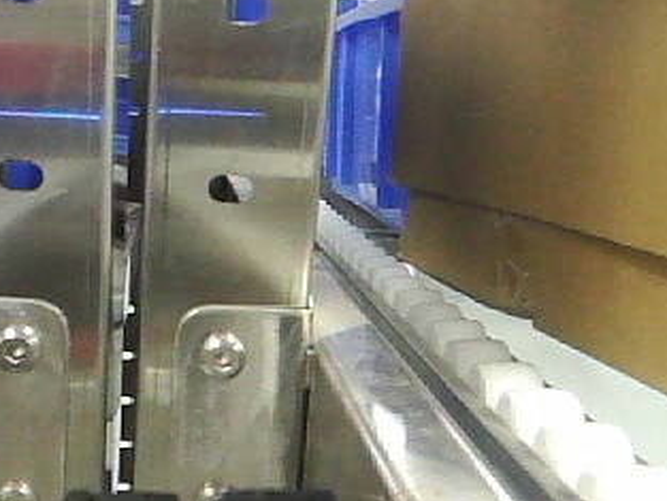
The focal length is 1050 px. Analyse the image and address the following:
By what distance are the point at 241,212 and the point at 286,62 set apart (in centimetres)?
4.2

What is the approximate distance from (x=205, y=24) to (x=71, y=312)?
8.4cm

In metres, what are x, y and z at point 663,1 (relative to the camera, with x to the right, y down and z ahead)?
(0.101, -0.077, 0.348)

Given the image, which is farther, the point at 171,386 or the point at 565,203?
the point at 565,203

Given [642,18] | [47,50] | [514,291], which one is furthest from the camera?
[514,291]

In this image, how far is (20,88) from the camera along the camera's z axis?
0.257 metres

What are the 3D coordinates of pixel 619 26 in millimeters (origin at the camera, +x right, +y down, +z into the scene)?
(95, -76, 377)

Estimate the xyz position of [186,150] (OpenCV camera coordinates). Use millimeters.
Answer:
(-39, -27, 282)

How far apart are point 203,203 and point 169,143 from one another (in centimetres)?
1.9

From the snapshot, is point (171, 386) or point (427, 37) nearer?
point (171, 386)

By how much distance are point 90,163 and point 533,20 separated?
24.6cm

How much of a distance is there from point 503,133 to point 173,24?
9.77 inches

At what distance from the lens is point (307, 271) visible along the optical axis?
29.2cm

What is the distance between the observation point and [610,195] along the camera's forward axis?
386mm

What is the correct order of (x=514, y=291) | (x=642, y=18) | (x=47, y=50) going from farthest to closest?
(x=514, y=291) → (x=642, y=18) → (x=47, y=50)

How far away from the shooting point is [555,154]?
435 mm

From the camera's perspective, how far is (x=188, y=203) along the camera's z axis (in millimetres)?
284

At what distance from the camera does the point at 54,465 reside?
0.286 meters

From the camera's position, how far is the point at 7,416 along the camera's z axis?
28.0 centimetres

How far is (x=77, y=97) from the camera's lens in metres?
0.263

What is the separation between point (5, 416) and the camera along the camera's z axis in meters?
0.280

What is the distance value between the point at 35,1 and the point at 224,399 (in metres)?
0.119

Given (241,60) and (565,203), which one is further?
(565,203)
